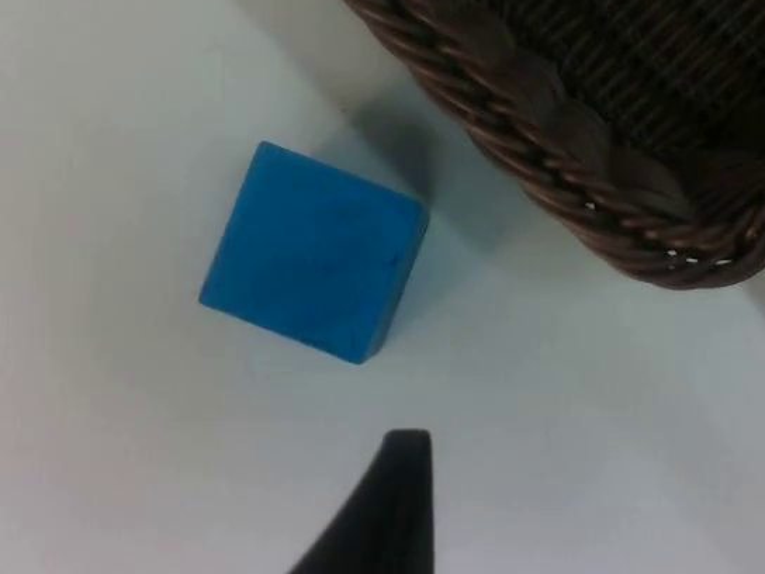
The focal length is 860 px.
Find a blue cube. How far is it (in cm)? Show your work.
Position in the image: (314, 251)
Endpoints: (285, 334), (348, 172)
Span in the image = √((348 - 285)² + (334 - 172)²) = 174 px
Real span ≈ 4.8 cm
Distance = focal length × real span / span in the image = 860 × 4.8 / 174 = 23.7 cm
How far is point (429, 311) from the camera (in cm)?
28.4
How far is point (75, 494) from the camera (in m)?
0.286
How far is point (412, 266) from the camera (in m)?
0.284
